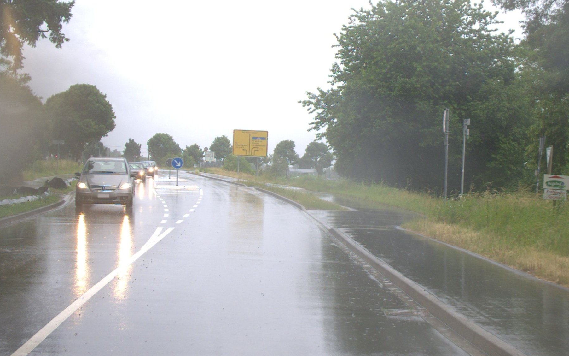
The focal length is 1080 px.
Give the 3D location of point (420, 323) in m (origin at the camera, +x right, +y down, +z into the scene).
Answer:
(1.41, 1.49, 11.20)

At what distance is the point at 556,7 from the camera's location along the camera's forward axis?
41649 millimetres

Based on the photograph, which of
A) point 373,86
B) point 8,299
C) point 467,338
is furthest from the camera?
point 373,86

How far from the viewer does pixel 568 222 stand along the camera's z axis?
18.0m

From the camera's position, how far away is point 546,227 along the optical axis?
20103 millimetres

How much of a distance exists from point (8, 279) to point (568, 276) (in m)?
18.1

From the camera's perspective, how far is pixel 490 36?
6693 centimetres

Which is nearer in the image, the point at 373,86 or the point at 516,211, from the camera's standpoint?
the point at 516,211

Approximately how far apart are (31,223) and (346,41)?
45117 mm

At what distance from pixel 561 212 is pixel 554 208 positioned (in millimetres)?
1036

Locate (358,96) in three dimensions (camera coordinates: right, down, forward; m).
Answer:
(4.55, -4.93, 66.03)

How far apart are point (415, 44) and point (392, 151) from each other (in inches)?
477

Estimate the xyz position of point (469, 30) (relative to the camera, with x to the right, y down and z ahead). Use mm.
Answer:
(11865, -9366, 69264)

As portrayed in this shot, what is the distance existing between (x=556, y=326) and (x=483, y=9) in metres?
49.9

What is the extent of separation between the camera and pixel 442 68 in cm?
6694

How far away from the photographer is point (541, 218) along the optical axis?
20919 mm

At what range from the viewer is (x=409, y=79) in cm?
6371

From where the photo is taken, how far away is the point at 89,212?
112ft

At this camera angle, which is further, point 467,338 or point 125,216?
point 125,216

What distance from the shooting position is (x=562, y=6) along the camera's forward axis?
41541 mm

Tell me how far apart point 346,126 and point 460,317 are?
2178 inches

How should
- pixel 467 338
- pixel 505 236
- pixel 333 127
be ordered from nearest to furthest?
pixel 467 338
pixel 505 236
pixel 333 127
